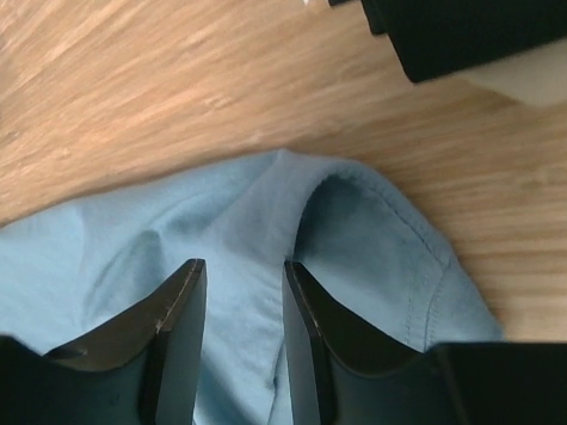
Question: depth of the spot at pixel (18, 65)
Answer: about 23.8cm

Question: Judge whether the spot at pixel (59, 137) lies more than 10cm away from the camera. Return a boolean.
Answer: true

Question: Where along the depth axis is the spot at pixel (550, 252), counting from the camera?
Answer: about 12.3cm

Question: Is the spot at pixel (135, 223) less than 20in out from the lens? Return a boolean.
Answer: true

